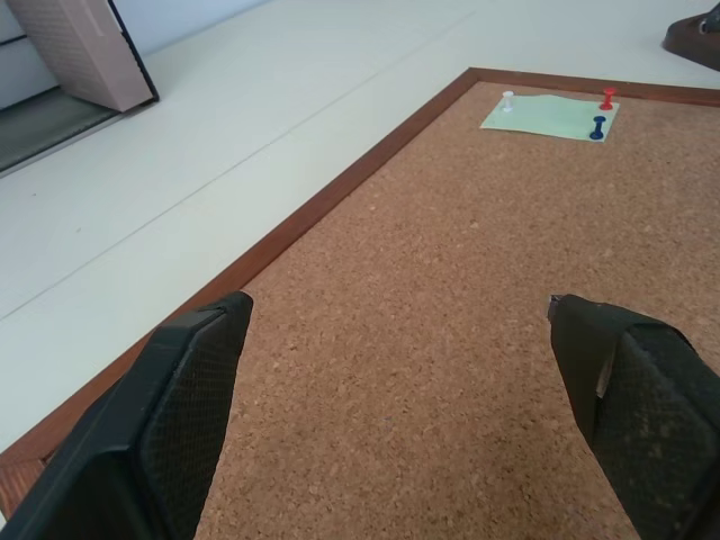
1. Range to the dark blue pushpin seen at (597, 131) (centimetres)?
Roughly 25.1 cm
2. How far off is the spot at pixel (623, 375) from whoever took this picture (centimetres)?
Roughly 7.3 cm
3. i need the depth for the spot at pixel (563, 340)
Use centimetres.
Roughly 9.7 cm
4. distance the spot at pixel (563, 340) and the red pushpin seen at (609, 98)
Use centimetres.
Roughly 24.3 cm
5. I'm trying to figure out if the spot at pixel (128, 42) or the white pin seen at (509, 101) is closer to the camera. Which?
The white pin seen at (509, 101)
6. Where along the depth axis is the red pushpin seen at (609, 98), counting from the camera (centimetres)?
Roughly 27.3 cm
